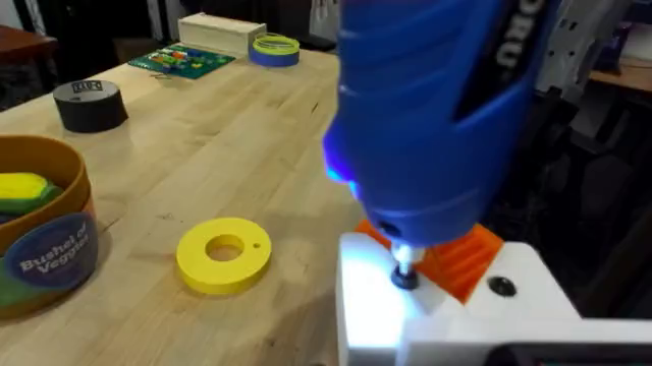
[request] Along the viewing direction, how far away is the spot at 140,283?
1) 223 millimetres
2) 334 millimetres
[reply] 2
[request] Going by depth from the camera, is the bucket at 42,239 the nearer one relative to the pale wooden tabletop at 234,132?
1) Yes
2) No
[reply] 1
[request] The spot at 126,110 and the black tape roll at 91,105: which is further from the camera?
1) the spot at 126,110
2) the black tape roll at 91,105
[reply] 1
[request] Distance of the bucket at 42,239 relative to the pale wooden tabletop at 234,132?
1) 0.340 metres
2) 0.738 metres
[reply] 1
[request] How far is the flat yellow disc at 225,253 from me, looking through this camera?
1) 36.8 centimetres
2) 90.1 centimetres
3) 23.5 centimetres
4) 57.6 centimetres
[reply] 1
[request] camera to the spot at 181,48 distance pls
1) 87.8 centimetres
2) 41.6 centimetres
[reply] 1
